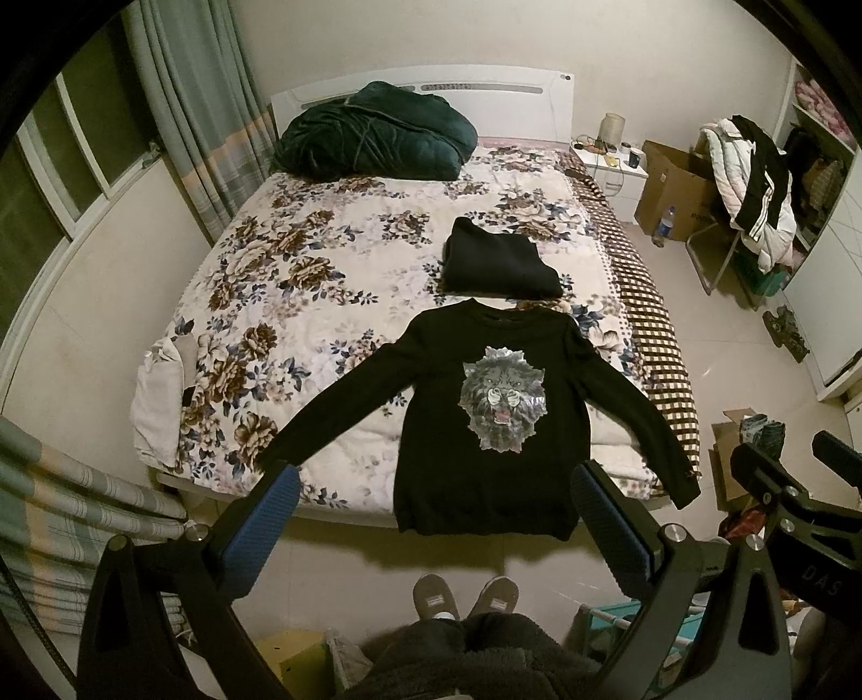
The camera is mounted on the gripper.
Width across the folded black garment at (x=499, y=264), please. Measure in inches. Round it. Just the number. 12
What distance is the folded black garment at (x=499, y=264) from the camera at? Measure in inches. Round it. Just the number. 36
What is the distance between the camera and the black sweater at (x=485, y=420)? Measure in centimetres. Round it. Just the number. 76
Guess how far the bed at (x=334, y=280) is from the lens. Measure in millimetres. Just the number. 1014
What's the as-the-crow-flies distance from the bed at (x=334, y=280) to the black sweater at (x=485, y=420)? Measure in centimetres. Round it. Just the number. 65
